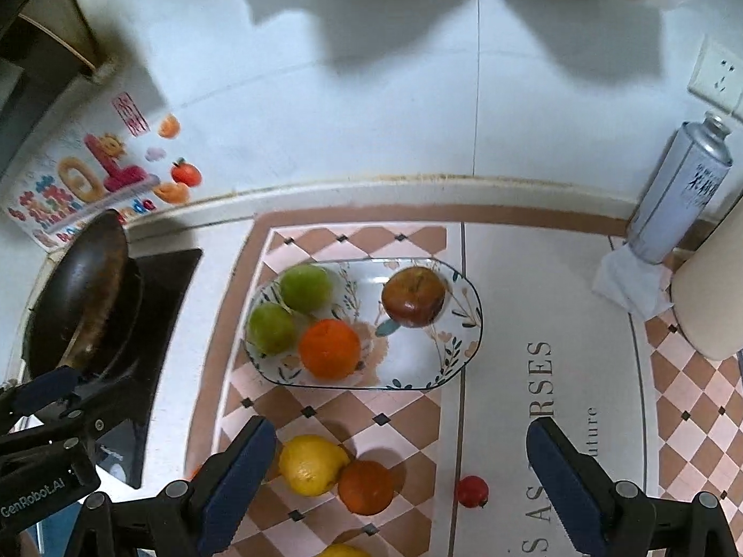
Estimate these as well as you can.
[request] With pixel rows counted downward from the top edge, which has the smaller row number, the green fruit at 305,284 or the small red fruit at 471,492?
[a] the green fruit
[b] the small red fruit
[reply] a
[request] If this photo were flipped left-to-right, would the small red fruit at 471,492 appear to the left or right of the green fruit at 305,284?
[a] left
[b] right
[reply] a
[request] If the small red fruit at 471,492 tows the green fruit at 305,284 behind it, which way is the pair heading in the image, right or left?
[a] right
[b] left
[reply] a
